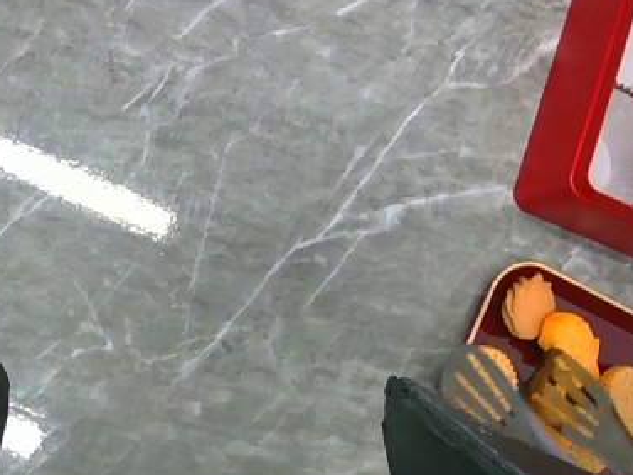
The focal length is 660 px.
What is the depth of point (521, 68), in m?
0.43
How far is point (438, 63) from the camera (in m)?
0.42
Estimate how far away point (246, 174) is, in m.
0.40
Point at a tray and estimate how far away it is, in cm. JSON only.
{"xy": [632, 339], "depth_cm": 44.3}
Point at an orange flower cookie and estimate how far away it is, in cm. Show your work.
Pixel: (531, 300)
Opposite edges: (510, 333), (543, 280)
Size in pixels = √((543 − 510)² + (333 − 280)²) = 62 px
Actual size ≈ 4.0 cm
Distance = focal length × actual size ÷ size in pixels = 660 × 4.0 ÷ 62 = 42.6 cm
